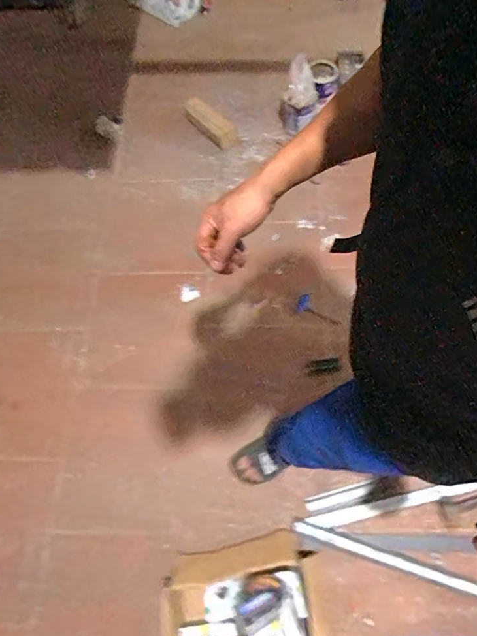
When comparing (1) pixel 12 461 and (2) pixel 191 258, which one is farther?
(2) pixel 191 258

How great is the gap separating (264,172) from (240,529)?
1.042 meters

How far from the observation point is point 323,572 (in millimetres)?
1216

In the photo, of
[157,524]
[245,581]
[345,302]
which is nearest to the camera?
[245,581]

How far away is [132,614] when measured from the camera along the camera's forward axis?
4.045ft

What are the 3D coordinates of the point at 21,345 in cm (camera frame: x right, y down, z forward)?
(-69.8, 7.6, 145.8)

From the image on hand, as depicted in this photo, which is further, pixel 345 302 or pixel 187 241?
pixel 187 241

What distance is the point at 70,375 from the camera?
1446 millimetres

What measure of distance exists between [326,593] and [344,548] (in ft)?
0.393

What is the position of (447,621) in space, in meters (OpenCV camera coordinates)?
(0.543, 0.774, 1.128)

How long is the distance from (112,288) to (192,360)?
373 millimetres

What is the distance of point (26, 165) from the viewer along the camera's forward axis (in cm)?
191.2

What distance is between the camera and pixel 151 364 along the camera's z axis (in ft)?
4.874

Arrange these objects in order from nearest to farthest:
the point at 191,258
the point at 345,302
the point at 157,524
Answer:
1. the point at 157,524
2. the point at 345,302
3. the point at 191,258

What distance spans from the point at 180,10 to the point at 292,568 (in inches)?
89.25

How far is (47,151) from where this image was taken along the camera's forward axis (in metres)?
1.864

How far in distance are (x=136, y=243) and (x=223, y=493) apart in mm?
973

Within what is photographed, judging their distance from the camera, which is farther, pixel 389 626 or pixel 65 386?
pixel 65 386

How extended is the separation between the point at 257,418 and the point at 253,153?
1.016m

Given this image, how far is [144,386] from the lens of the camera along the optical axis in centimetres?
147.5

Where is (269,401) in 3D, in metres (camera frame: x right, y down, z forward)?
(0.108, 0.264, 1.419)

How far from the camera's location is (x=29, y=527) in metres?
1.337

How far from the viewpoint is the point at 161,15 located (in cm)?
193.7
